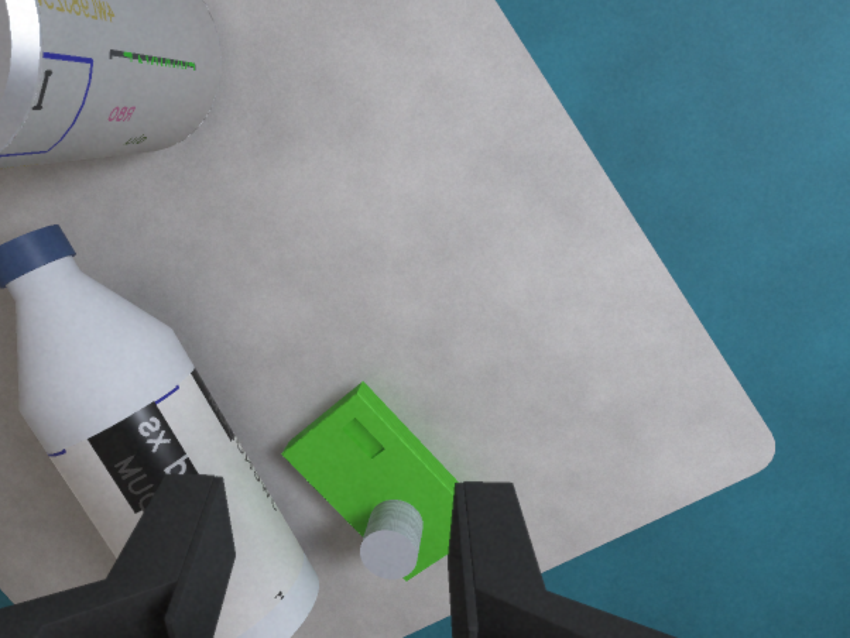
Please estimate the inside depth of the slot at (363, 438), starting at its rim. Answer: around 0.3cm
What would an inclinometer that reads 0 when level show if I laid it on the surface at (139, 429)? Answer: around 41 deg
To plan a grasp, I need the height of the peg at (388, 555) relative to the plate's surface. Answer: around 2.1cm
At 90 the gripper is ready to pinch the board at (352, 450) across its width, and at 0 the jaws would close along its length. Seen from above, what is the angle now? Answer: around 46 deg
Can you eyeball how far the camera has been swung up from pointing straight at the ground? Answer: around 19 deg
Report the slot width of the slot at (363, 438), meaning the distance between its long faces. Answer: around 0.9cm
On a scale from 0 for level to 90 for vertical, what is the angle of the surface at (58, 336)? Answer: around 36 deg
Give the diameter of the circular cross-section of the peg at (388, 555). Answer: around 2.4cm
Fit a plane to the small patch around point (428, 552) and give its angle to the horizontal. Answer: around 0 deg
